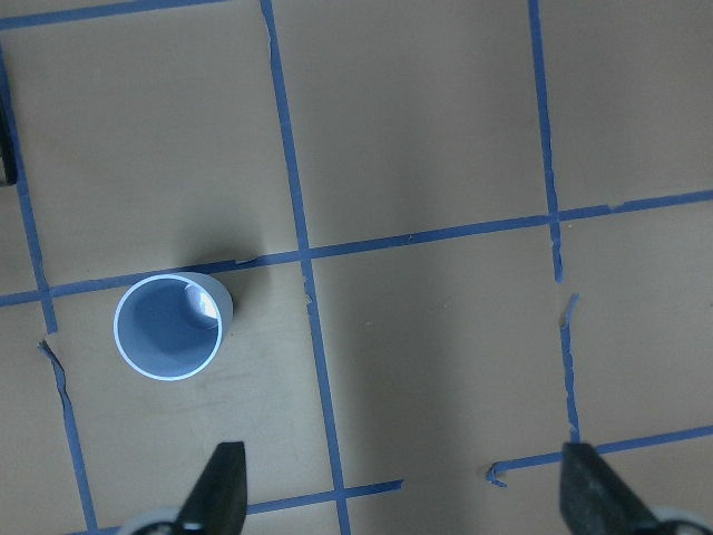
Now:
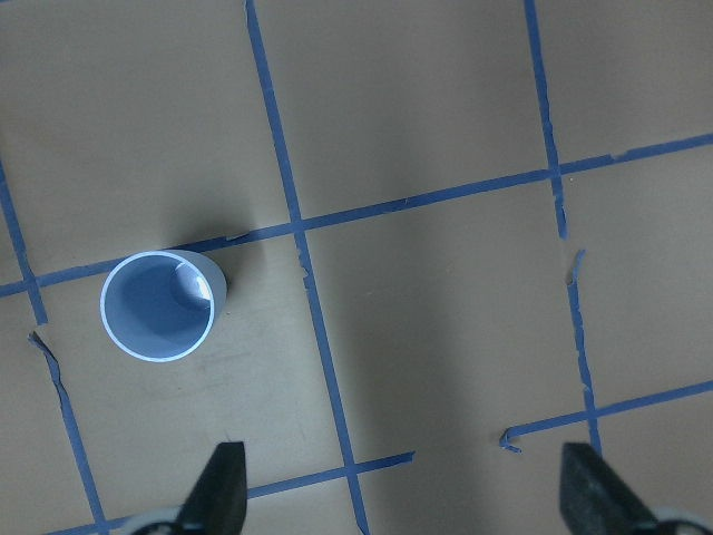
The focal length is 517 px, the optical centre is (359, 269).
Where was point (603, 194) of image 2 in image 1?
[599, 242]
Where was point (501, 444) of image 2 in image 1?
[488, 478]
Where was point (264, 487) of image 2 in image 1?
[255, 506]
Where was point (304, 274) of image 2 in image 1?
[308, 301]
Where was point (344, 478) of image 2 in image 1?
[333, 502]
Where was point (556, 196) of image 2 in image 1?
[554, 241]
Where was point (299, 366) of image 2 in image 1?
[297, 389]
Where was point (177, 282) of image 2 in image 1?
[186, 302]
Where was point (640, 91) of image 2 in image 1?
[639, 147]
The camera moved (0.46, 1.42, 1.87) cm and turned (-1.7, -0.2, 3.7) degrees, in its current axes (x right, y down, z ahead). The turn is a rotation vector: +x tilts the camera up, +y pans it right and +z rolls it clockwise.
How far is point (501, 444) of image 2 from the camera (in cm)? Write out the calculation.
Same point in image 1: (488, 478)
Lens distortion: small
With the camera's turn undone = (488, 478) rotated by (1.7, 0.2, -3.7) degrees = (501, 452)
Disparity in y = 452 - 444 = 8 px, too small to triangulate
Depth ≈ 50.3 cm
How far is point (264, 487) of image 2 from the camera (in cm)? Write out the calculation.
Same point in image 1: (255, 506)
Lens distortion: small
With the camera's turn undone = (255, 506) rotated by (1.7, 0.2, -3.7) degrees = (273, 494)
Disparity in x = 273 - 264 = 9 px, too small to triangulate
Depth ≈ 49.6 cm
